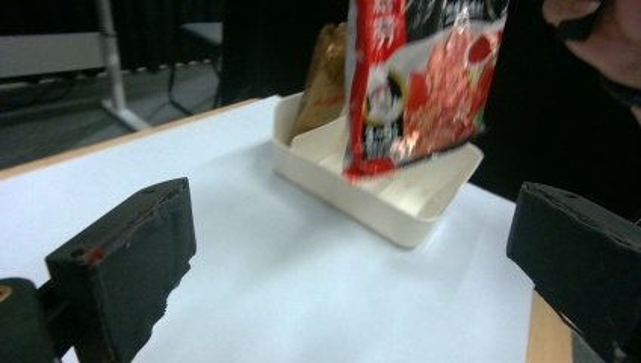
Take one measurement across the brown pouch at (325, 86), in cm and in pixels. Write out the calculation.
True span: about 13.0 cm
Opposite edges: (314, 129), (344, 23)
Span in pixels = sqrt((344 - 314)^2 + (129 - 23)^2) = 110 px
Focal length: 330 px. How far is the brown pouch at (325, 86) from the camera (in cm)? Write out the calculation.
Depth = focal length * true span / span in pixels = 330 * 13.0 / 110 = 39.0 cm
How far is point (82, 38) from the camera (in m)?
1.433
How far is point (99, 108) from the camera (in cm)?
170.5
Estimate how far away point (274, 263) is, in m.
0.313
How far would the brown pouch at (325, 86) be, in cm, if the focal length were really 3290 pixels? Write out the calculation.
Depth = focal length * true span / span in pixels = 3290 * 13.0 / 110 = 388.8 cm
